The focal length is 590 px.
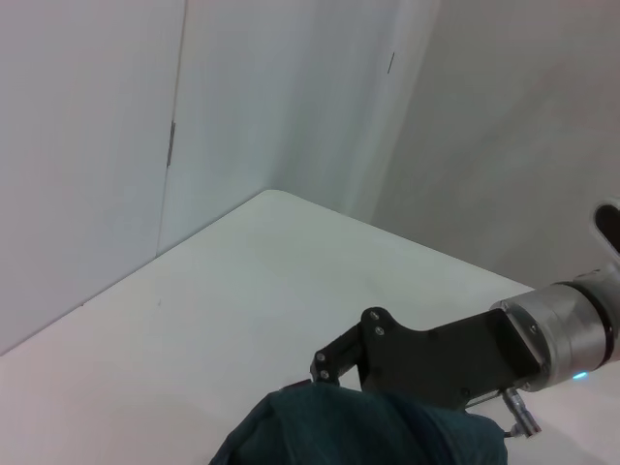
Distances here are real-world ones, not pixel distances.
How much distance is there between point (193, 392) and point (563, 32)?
1222mm

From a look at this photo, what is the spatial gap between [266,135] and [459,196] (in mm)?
886

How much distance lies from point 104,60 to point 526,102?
1.177 metres

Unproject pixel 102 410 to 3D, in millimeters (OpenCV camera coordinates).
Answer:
(-145, 126, 428)

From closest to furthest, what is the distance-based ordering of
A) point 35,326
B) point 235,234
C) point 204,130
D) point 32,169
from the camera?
point 32,169
point 35,326
point 204,130
point 235,234

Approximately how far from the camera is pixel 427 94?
1.408 meters

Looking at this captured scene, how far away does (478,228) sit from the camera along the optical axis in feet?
4.989

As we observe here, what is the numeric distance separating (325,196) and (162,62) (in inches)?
24.94

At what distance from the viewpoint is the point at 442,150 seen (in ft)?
4.782

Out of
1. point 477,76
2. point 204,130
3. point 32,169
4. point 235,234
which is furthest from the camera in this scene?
point 477,76

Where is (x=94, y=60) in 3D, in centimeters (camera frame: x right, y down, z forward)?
(-14.3, -11.9, 40.7)

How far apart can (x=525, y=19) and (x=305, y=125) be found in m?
0.759

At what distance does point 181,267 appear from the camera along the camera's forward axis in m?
0.605

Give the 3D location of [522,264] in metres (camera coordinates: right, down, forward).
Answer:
(0.564, 0.077, 1.533)

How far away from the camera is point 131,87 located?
0.454 meters

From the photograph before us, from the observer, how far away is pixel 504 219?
149.1 cm

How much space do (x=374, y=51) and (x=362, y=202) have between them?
48.8 cm

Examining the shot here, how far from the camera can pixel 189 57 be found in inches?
20.02

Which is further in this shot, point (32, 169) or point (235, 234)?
point (235, 234)

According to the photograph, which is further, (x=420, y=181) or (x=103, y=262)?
(x=420, y=181)

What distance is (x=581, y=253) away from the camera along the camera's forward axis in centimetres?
148.5

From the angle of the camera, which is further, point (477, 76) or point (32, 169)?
point (477, 76)

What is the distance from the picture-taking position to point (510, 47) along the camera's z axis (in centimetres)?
134.5
